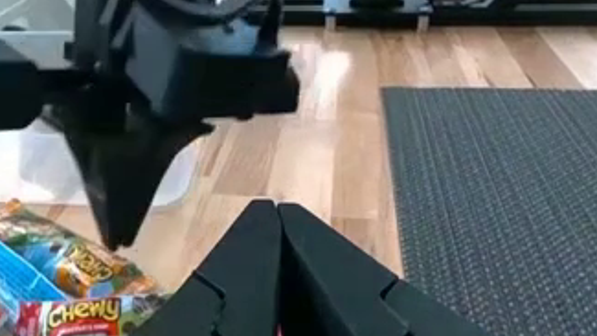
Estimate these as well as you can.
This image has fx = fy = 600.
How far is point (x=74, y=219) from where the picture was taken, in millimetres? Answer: around 387 millimetres
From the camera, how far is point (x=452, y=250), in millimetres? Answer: around 358 millimetres
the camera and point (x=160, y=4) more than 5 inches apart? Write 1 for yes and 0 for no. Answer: 1
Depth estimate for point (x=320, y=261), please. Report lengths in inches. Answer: around 3 inches
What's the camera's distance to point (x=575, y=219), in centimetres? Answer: around 39 centimetres
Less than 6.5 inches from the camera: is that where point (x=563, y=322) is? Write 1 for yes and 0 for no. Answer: 0
